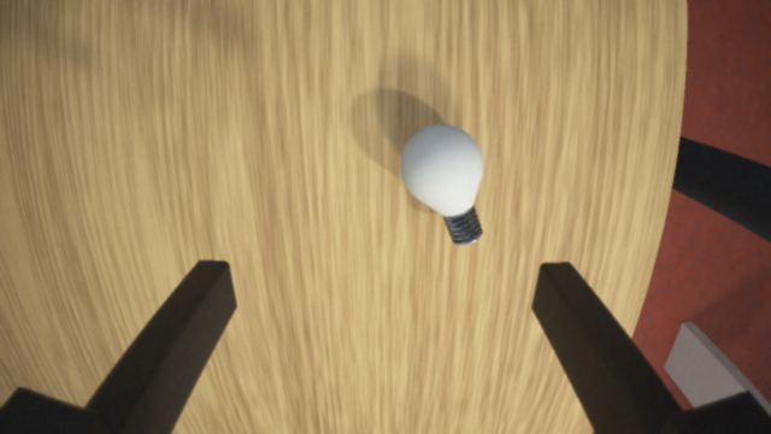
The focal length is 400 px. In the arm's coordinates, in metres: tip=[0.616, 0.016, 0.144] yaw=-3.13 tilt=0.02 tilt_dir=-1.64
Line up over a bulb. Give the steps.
Bulb: pixel (446, 177)
Going straight down, the gripper lands at: (384, 175)
Error right in the image: about 0.026 m
Error up in the image: about 0.009 m
Image right, in the arm's axes = (cos(yaw), sin(yaw)) = (cos(-3.13), sin(-3.13)) = (-1.000, -0.012)
Image up, in the arm's axes = (-sin(yaw), cos(yaw)) = (0.012, -1.000)
Move = error right * image right + error up * image up = 0.026 * (-1.000, -0.012) + 0.009 * (0.012, -1.000) = (-0.026, -0.009) m
Goal = tip + move = (0.616, 0.016) + (-0.026, -0.009) = (0.590, 0.007) m
Distance to move = sqrt((-0.026)^2 + (-0.009)^2) = 0.028 m
Lined up before moving (within 0.02 m)? 0.028 >= 0.02, so no
